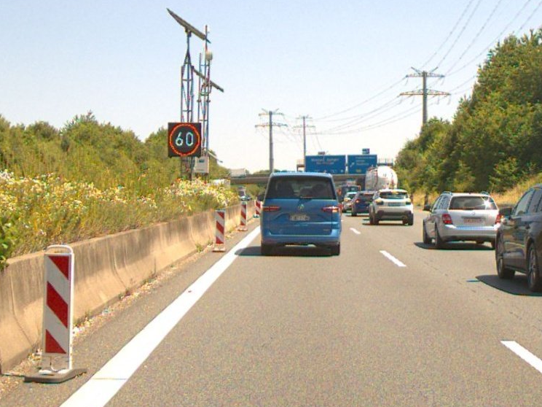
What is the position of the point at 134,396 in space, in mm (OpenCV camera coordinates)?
(-996, 1344, 8682)

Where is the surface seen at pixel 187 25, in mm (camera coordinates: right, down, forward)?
(-2815, -5707, 39694)

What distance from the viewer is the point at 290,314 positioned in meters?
14.1

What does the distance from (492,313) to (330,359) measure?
4.44 m

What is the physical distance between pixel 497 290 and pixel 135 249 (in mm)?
5758

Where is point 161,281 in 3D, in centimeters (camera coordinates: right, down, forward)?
(-176, 120, 1903)

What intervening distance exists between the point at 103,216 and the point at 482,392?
999 centimetres

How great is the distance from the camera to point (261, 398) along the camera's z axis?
339 inches

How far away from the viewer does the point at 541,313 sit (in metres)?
14.5

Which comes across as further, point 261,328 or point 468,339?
point 261,328

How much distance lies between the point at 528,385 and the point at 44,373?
3.83 meters

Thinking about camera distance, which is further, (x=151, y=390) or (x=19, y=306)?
(x=19, y=306)

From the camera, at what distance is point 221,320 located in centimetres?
1361

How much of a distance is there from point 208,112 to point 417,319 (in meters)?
31.9

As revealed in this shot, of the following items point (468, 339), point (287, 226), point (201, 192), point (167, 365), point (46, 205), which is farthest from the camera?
point (201, 192)

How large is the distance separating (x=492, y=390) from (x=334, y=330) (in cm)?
378

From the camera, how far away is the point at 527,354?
1090 cm

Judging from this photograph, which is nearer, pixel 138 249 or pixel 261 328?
pixel 261 328

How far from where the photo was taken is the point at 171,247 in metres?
23.9

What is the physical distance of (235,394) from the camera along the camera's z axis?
8.78 metres

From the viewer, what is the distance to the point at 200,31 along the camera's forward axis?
1546 inches

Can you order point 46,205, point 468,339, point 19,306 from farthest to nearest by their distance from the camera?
point 46,205 → point 468,339 → point 19,306

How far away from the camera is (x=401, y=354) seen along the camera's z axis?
1069 centimetres
